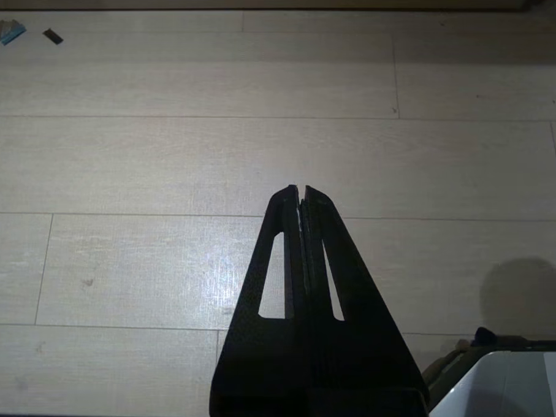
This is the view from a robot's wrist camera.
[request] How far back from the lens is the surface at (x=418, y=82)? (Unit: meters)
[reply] 0.786 metres.
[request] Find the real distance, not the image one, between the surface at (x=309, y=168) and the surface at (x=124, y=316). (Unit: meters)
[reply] 0.413 metres.
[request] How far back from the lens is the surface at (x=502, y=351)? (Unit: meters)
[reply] 0.418 metres.
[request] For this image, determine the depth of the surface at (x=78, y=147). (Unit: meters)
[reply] 0.743 metres.
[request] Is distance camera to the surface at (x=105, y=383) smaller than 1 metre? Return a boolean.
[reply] True
